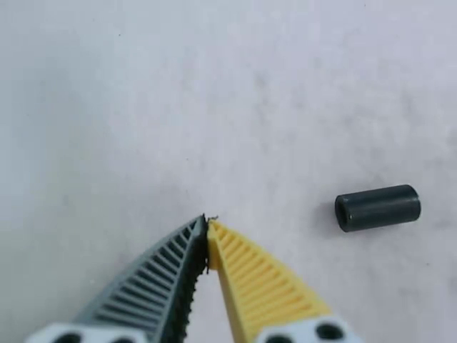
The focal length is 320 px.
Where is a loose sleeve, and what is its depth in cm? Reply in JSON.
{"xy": [378, 207], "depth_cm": 15.4}
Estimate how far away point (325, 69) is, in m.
0.19
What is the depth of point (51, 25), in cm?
20.6
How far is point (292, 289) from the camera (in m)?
0.09
